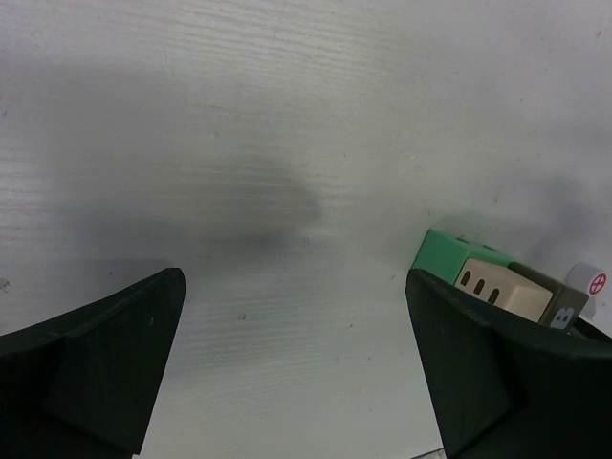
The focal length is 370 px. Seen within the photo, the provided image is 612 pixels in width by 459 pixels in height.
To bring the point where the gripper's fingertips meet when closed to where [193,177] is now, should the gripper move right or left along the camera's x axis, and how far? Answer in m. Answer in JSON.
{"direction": "left", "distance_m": 0.036}

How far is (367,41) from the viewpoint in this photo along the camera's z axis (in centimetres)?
14.8

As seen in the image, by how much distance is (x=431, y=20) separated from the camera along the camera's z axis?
0.157 meters

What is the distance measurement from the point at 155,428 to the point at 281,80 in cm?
16.6

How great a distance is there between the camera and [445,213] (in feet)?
0.661

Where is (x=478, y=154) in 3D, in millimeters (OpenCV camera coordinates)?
(88, -41, 196)

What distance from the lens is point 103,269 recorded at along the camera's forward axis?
0.454ft

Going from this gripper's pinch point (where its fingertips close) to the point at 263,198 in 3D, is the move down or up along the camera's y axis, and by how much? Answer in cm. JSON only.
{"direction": "up", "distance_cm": 3.8}

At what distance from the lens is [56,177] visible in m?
0.122

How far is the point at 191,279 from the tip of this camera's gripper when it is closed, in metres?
0.043

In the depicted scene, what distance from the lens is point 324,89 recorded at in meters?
0.148

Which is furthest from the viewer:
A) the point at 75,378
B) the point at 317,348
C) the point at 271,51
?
the point at 317,348

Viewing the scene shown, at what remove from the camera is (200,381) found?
6.88 inches

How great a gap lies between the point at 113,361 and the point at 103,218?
0.184ft

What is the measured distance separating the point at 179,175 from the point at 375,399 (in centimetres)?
18.4

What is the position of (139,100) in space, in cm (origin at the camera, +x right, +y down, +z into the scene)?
(-5.8, -4.4, 12.4)

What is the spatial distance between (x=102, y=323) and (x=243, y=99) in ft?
0.291

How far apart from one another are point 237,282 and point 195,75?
0.278ft

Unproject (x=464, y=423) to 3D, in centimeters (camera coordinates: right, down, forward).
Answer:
(3.9, 4.9, 9.5)

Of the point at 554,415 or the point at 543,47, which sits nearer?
the point at 554,415

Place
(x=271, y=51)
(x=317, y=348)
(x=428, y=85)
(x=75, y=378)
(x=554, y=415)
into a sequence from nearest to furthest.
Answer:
1. (x=554, y=415)
2. (x=75, y=378)
3. (x=271, y=51)
4. (x=428, y=85)
5. (x=317, y=348)

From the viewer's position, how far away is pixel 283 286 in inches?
6.87

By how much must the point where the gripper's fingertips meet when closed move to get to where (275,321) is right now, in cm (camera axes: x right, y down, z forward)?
(-0.9, 1.9, 3.2)

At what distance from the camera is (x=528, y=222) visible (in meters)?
0.235

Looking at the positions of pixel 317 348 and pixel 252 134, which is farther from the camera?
pixel 317 348

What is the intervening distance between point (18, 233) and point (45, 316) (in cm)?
3.3

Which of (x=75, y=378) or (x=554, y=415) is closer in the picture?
(x=554, y=415)
